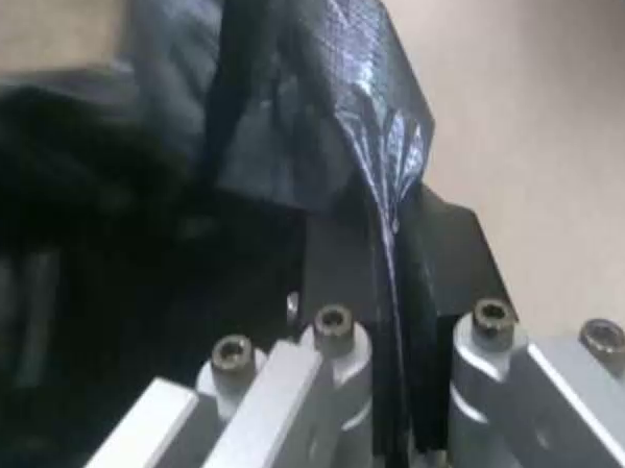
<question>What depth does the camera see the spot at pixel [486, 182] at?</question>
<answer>About 21 in from the camera.</answer>
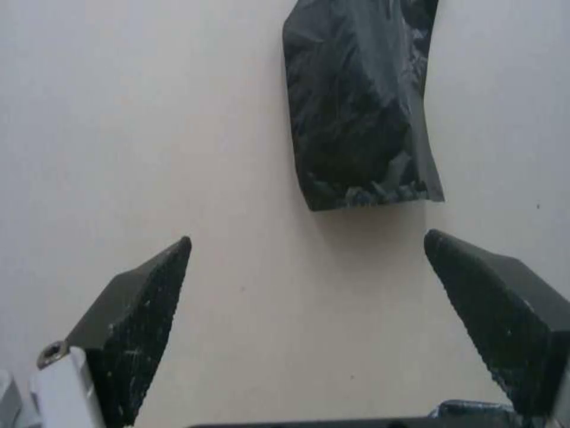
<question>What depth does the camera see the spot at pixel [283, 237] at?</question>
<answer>About 21 in from the camera.</answer>
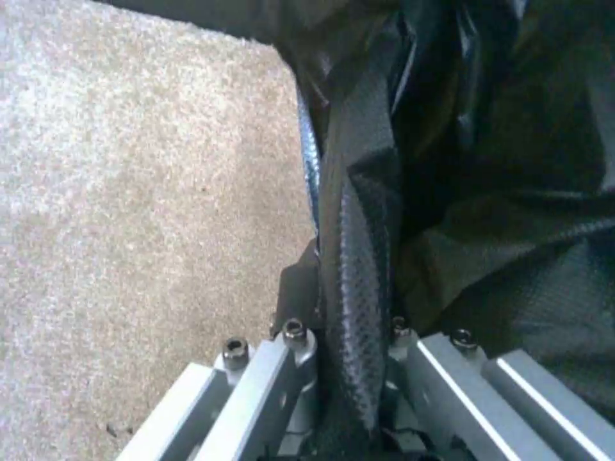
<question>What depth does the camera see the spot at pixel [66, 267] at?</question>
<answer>About 13 in from the camera.</answer>
